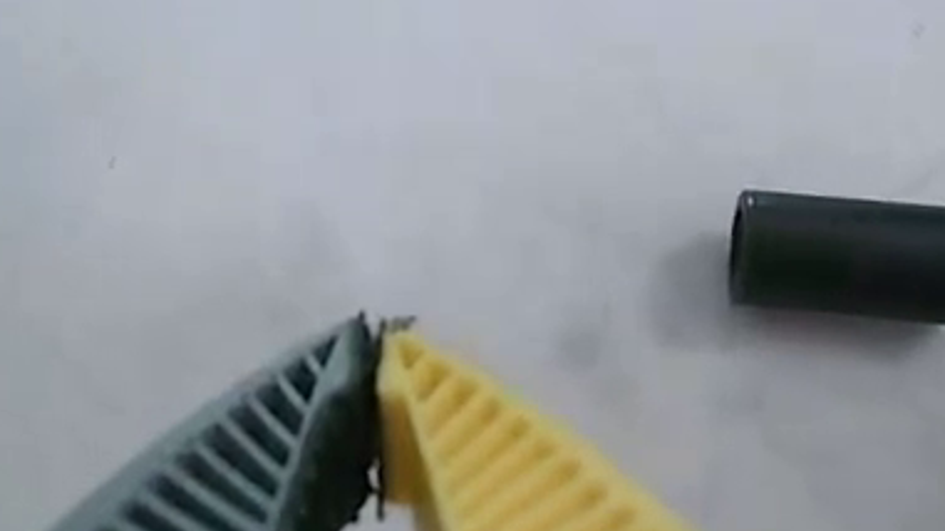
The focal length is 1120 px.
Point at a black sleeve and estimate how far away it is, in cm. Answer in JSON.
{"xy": [854, 259], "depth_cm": 16.2}
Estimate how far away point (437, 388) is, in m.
0.122
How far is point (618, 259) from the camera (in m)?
0.184
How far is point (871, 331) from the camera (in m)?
0.174
